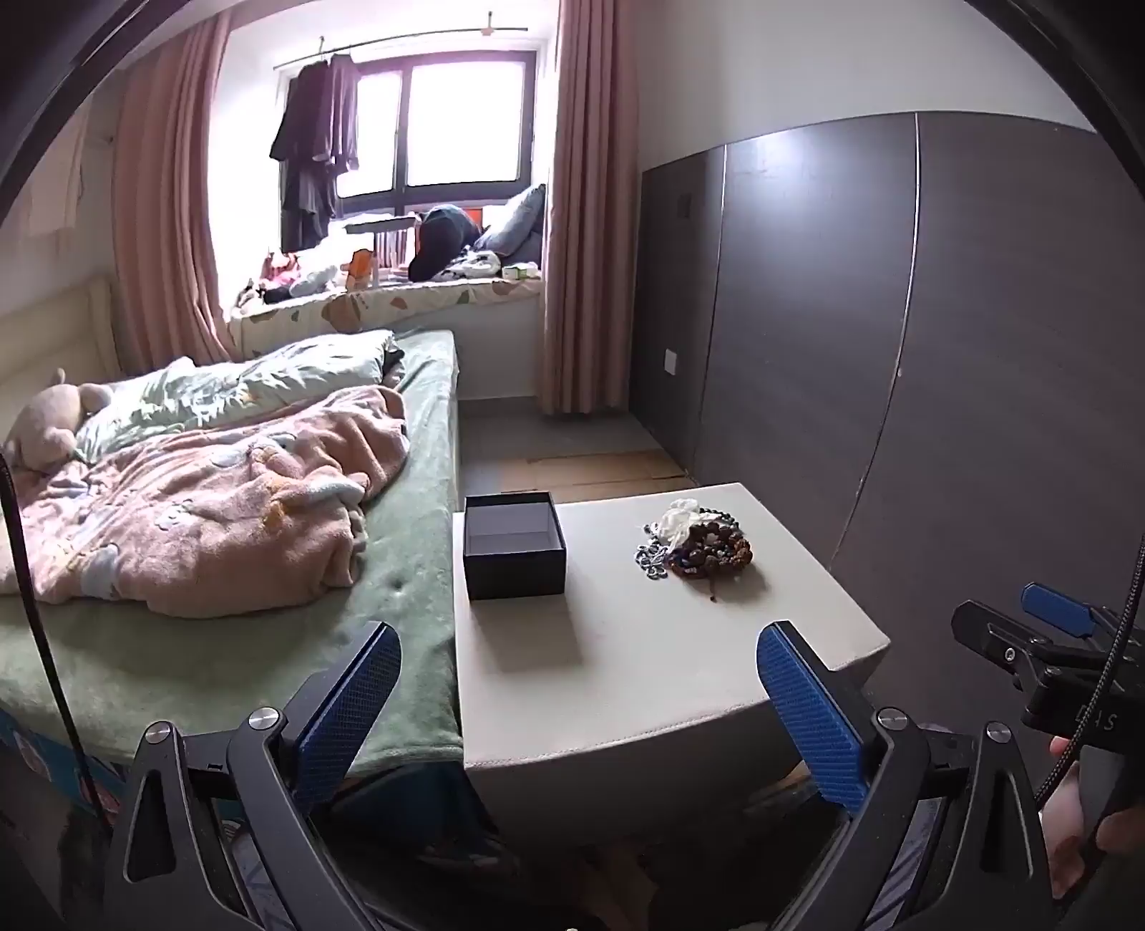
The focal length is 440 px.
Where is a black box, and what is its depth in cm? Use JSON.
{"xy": [514, 541], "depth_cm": 45.2}
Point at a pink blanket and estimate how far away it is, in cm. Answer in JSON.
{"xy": [220, 521], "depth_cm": 41.1}
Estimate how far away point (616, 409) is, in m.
2.18
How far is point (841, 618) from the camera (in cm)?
41.6
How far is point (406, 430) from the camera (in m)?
0.80
